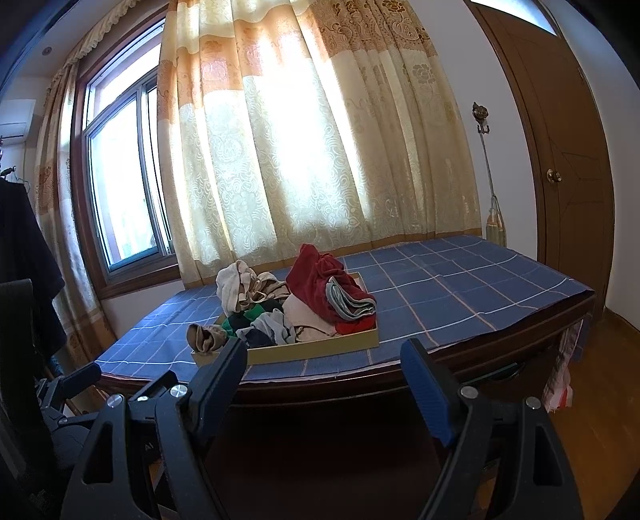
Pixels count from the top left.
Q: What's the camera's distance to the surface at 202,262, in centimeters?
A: 88.3 centimeters
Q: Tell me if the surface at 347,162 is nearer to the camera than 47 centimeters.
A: Nope
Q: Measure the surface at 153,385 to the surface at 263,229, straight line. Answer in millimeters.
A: 743 millimeters
